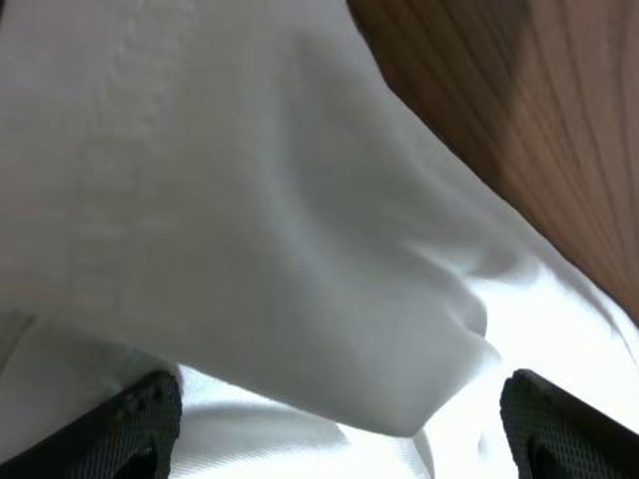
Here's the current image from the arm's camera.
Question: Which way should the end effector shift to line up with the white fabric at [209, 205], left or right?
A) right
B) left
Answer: B)

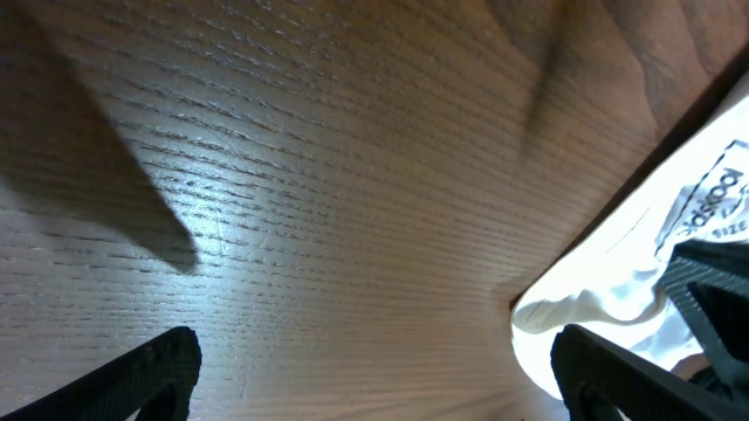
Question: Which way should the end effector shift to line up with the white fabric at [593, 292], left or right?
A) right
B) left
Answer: A)

